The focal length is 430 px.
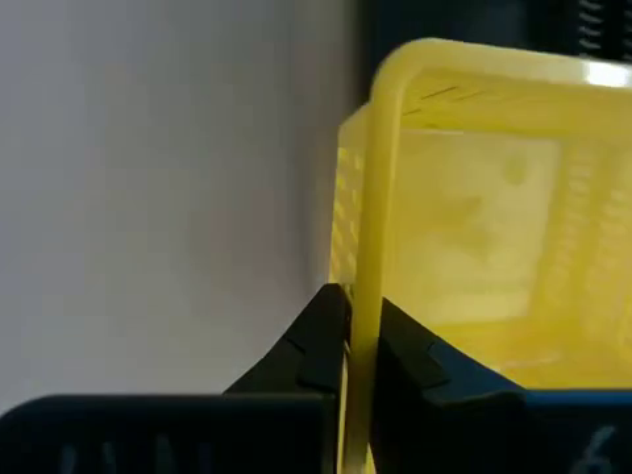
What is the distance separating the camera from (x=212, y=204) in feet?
0.899

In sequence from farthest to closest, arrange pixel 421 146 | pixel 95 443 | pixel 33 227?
pixel 33 227
pixel 421 146
pixel 95 443

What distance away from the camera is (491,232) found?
0.203 meters

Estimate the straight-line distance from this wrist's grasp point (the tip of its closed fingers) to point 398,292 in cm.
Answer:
9.2

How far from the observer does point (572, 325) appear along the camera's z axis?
21.8cm

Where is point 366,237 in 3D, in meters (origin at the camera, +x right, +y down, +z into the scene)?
(0.009, 0.000, 0.078)

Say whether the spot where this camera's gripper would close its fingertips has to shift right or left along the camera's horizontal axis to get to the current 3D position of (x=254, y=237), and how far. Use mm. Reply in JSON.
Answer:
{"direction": "left", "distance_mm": 50}

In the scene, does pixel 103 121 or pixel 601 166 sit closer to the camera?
pixel 601 166

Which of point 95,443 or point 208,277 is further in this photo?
point 208,277

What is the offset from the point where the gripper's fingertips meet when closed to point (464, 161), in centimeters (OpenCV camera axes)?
(5.6, -5.3, 8.2)

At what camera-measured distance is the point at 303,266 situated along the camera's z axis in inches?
11.45

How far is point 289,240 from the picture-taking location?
287 millimetres

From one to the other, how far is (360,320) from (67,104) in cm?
24.9

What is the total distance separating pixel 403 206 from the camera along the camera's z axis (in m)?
0.189

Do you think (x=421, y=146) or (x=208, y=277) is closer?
(x=421, y=146)

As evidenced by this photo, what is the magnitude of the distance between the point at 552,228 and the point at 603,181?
0.110 feet

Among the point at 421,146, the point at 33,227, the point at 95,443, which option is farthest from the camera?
the point at 33,227

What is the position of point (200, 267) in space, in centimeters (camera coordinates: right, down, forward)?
(-7.4, 2.0, 27.6)

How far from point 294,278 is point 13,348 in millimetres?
177

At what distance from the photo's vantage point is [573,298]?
0.217 metres

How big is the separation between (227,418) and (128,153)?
0.258 metres

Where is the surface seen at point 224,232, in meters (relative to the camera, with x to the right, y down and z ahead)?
(-0.059, -0.003, 0.277)

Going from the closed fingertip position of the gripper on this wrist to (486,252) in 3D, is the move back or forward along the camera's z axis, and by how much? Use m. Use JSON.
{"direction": "forward", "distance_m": 0.095}

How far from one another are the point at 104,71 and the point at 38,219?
0.317 ft

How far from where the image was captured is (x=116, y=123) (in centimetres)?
25.7

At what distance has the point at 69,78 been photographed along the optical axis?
0.818 ft

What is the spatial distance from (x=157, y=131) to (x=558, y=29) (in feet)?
0.829
